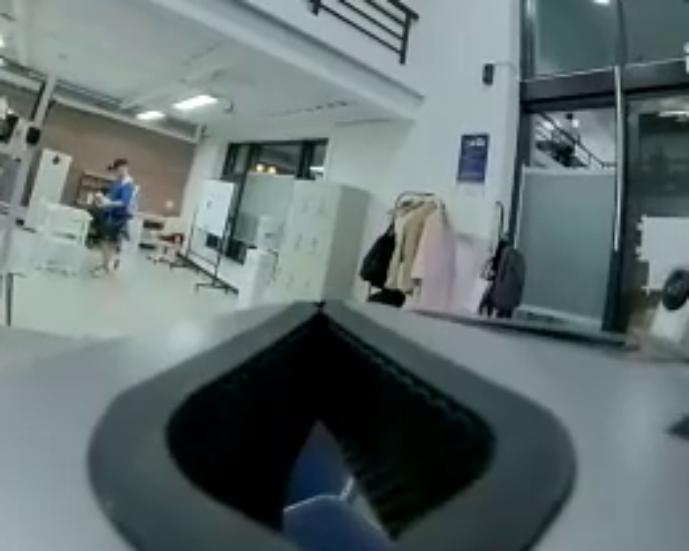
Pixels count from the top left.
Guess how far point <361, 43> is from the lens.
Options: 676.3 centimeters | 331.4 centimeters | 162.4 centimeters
331.4 centimeters
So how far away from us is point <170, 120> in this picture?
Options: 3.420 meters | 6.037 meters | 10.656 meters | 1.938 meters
6.037 meters
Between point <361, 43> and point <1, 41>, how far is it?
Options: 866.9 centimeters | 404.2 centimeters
404.2 centimeters
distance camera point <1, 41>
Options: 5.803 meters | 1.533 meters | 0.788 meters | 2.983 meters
2.983 meters
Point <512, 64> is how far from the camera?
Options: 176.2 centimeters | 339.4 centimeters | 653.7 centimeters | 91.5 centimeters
339.4 centimeters
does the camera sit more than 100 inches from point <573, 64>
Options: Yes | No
Yes
